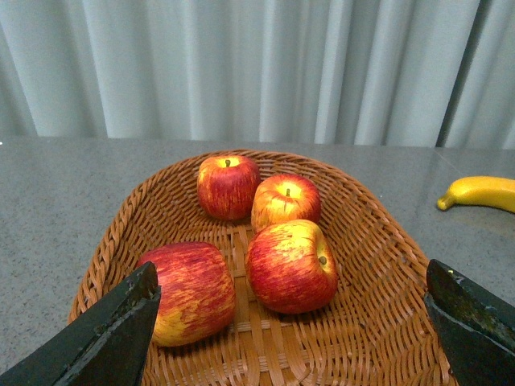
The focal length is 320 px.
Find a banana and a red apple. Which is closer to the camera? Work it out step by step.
Banana: at (494, 192), depth ≈ 41.4 cm
Red apple: at (228, 181), depth ≈ 31.7 cm
Compare the depths: 31.7 < 41.4
Closer: red apple
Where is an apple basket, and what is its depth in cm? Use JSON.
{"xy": [374, 337], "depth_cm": 22.9}
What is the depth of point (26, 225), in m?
0.368
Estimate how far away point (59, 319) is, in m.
0.257
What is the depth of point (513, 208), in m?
0.412
